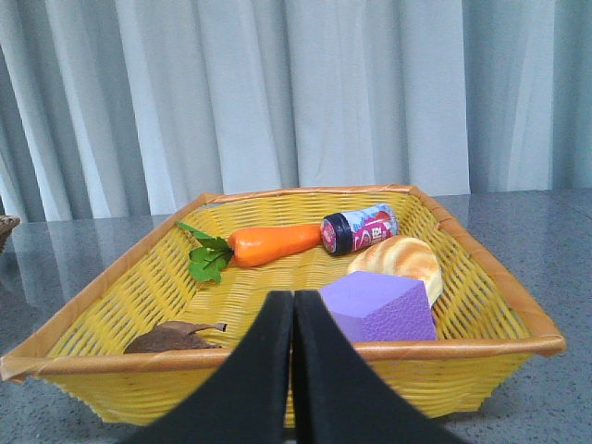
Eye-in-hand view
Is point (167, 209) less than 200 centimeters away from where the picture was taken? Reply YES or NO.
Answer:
YES
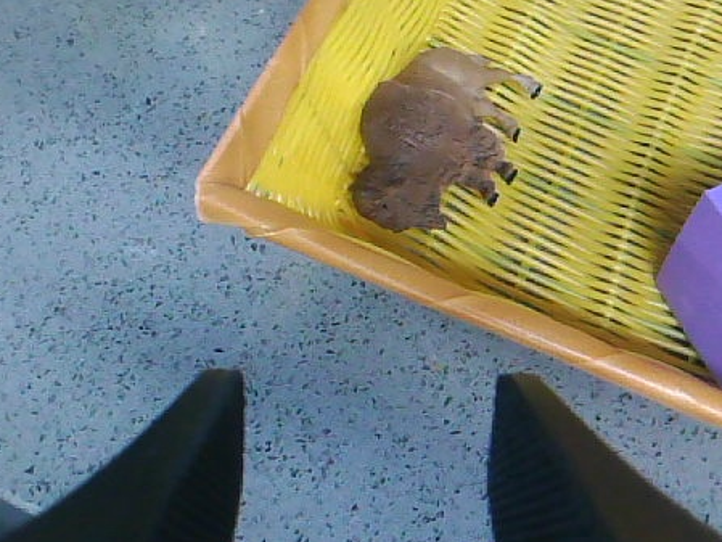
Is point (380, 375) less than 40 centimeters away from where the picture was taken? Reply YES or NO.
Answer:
YES
